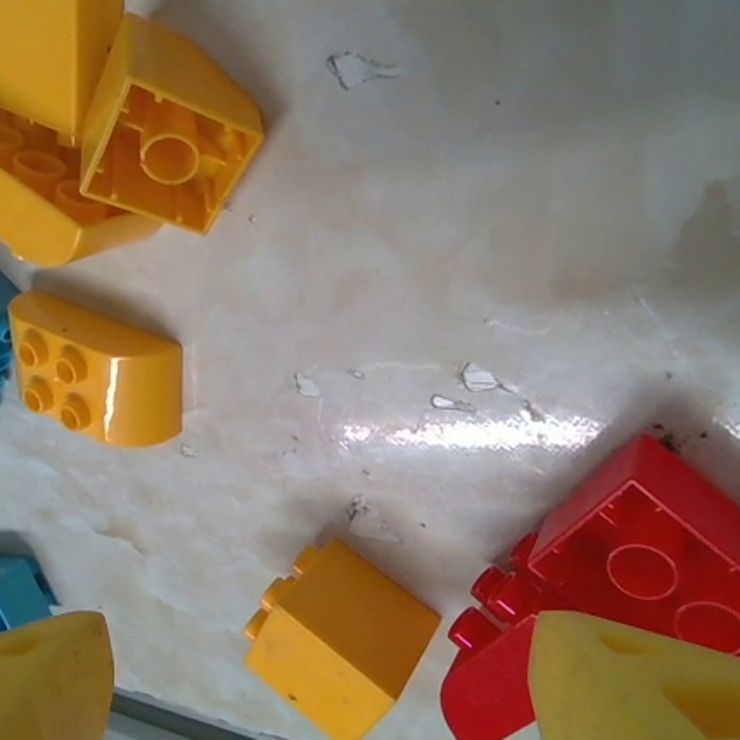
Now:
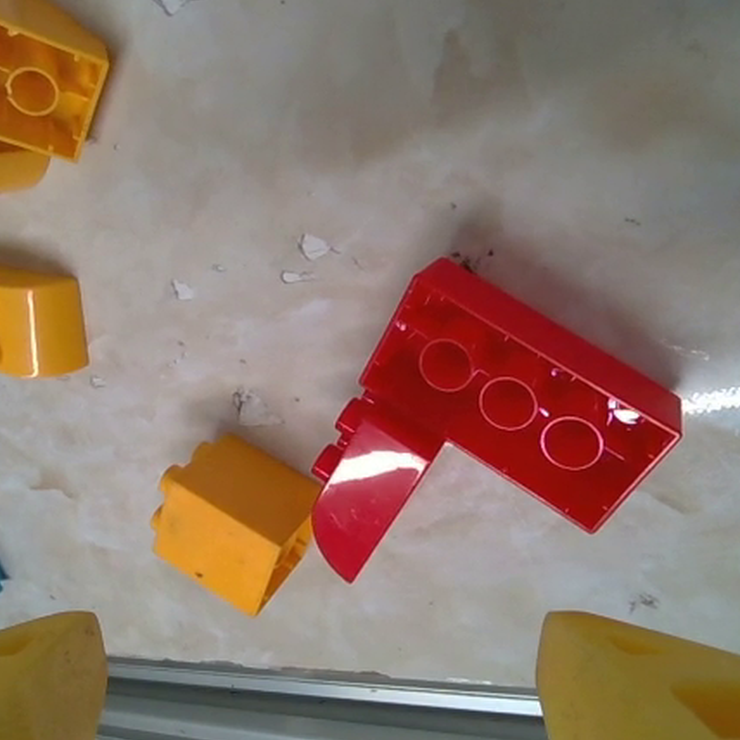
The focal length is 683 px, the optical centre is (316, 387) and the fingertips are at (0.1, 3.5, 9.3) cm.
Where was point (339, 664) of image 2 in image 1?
out of view
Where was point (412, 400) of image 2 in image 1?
[588, 595]
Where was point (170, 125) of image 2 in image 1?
[323, 209]
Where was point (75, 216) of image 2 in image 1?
[189, 281]
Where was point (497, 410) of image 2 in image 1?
[695, 634]
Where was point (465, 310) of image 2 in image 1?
[685, 526]
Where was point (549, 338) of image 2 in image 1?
out of view
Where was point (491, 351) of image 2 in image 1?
[704, 572]
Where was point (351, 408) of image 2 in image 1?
[510, 585]
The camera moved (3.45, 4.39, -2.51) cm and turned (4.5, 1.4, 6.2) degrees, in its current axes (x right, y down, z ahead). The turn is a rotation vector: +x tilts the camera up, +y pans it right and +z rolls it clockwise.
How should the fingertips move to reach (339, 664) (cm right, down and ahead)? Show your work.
Same point in image 1: out of view, so can't triangulate
Depth by eye ≈ 23.9 cm
Right of the camera = (x - centre x) * depth / focal length = (339 - 316) * 23.9 / 683 = 0.8 cm
Down from the camera = (y - centre y) * depth / focal length = (664 - 387) * 23.9 / 683 = 9.7 cm
From the fingertips = (right, down, depth) - fingertips = (0.8, 9.7, 23.9) - (0.1, 3.5, 9.3) = (0.7, 6.2, 14.6) cm
Between the fingers? no
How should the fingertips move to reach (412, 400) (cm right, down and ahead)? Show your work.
Same point in image 1: (588, 595)
Lens distortion: small
Without the rotation = (588, 595) rotated by (-4.5, -1.4, -6.2) degrees = (600, 622)
Parallax in y = 622 - 400 = 222 px
Pixels from centre = 622 - 387 = 235 px
Depth = (focal length * move down - pixels from centre * move ahead) / parallax = (683 * 4.39 - 235 * (-2.51)) / 222 = (2998.37 - (-589.85)) / 222 = 3588.22 / 222 = 16.2 cm
Right of the camera = (x - centre x) * depth / focal length = (412 - 316) * 16.2 / 683 = 2.3 cm
Down from the camera = (y - centre y) * depth / focal length = (400 - 387) * 16.2 / 683 = 0.3 cm
From the fingertips = (right, down, depth) - fingertips = (2.3, 0.3, 16.2) - (0.1, 3.5, 9.3) = (2.2, -3.2, 6.9) cm
Between the fingers? no
